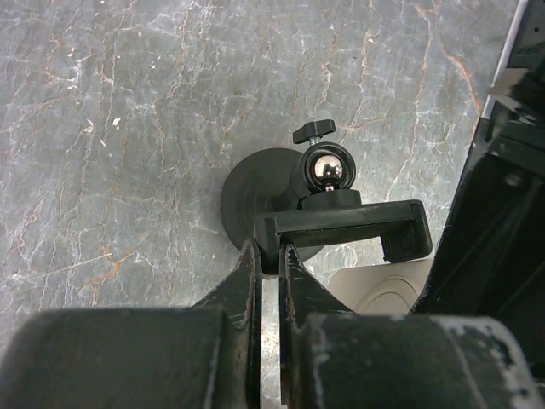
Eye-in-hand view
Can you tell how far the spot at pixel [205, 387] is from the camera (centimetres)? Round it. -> 3 centimetres
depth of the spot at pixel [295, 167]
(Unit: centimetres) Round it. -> 17 centimetres
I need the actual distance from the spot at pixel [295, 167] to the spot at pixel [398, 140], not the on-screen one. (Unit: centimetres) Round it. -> 23 centimetres
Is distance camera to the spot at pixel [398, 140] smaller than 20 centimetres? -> no
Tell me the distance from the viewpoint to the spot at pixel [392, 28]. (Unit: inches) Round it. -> 14 inches
